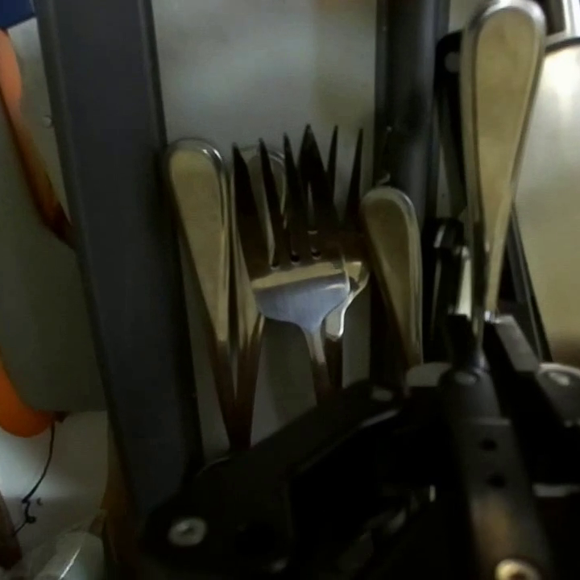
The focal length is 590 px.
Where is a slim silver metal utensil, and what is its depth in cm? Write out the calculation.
Location: (387, 210)
Edges: (378, 281), (421, 271)
Size in pixels = √((421 - 378)² + (281 - 271)²) = 44 px
True size ≈ 1.8 cm
Distance = focal length × true size / size in pixels = 590 × 1.8 / 44 = 24.1 cm
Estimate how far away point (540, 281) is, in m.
0.246
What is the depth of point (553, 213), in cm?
23.5
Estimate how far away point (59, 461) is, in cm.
30.4
